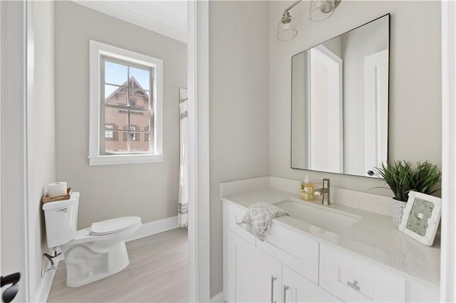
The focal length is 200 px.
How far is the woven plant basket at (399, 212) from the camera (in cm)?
99.2
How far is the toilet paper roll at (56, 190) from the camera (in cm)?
172.4
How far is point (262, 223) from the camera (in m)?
1.156
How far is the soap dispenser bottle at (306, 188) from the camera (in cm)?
143.5
